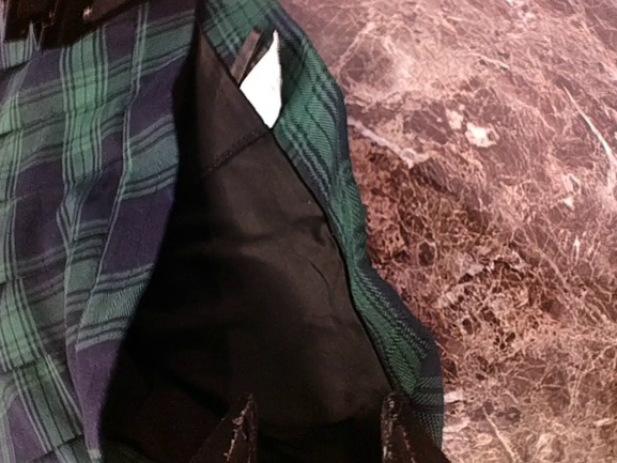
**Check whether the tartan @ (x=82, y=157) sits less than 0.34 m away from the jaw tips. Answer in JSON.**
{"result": true}

